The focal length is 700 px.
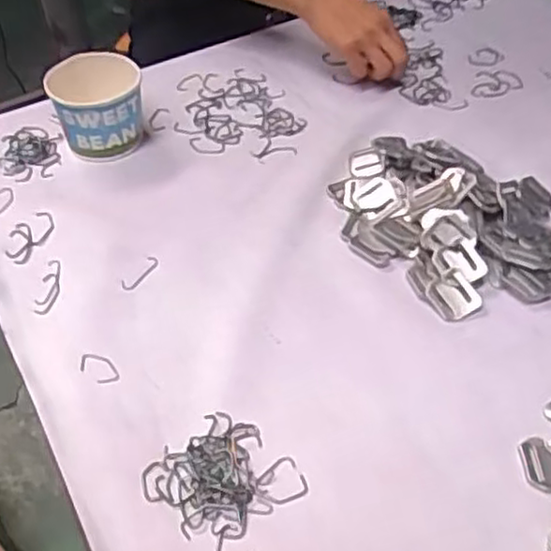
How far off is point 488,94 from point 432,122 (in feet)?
0.281

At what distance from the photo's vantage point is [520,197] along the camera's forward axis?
0.642 meters

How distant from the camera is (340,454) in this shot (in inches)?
19.24

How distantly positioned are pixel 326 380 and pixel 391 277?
0.392 ft

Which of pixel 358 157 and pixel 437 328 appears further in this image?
pixel 358 157

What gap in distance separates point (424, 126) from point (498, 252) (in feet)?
0.644

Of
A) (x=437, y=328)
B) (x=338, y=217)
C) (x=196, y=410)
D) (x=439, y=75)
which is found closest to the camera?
(x=196, y=410)

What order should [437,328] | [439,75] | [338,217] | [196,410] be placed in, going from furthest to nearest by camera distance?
[439,75], [338,217], [437,328], [196,410]

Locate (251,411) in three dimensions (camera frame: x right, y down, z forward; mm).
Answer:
(-18, 101, 512)

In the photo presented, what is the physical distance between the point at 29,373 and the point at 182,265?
161mm

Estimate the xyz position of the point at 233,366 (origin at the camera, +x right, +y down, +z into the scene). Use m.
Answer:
(-0.033, 0.071, 0.538)

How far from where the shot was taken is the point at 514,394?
522 mm

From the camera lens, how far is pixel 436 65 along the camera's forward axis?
0.808 metres

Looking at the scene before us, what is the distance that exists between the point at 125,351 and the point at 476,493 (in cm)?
27.9

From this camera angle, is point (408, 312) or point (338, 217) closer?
point (408, 312)

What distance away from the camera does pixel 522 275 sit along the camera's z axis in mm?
585

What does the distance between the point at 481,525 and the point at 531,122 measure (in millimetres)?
443

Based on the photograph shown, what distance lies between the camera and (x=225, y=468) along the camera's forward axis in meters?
0.478

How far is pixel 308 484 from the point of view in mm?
475

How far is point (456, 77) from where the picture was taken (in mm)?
793

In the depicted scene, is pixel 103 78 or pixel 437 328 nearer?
pixel 437 328

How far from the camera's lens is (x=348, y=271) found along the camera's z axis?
0.605m

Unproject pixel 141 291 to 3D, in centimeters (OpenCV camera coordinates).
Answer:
(-11.6, 1.4, 59.4)
